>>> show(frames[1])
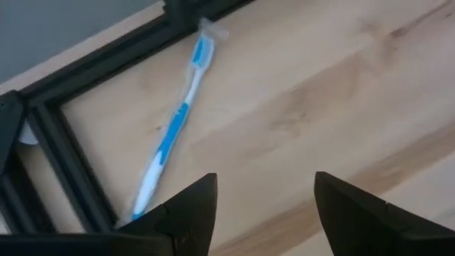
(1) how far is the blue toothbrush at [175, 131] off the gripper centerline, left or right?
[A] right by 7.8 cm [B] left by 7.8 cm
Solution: B
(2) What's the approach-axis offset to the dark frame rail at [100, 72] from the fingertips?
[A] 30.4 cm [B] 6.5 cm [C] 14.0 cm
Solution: C
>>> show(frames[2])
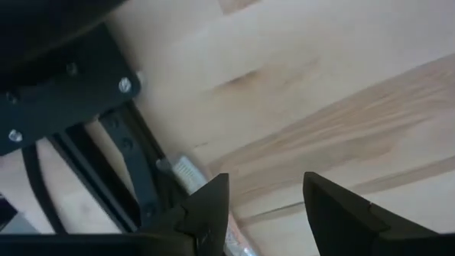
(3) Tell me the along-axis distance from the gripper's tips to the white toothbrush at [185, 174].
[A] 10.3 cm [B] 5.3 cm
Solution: A
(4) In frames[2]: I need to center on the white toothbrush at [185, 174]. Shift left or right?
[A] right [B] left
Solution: B
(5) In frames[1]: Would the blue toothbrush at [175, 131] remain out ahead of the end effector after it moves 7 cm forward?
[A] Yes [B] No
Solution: A
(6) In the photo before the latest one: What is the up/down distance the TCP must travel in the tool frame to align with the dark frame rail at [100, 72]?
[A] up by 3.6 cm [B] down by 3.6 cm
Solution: A
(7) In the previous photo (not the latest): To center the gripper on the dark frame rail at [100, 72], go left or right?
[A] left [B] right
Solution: A
